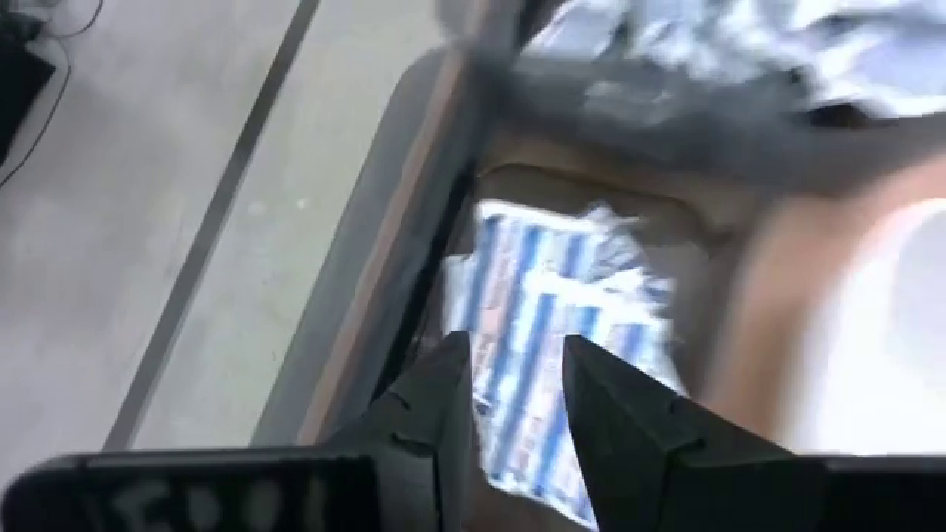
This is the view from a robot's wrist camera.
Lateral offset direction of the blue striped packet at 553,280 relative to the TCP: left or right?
From what I can see, right.
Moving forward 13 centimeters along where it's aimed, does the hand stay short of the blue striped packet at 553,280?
No.
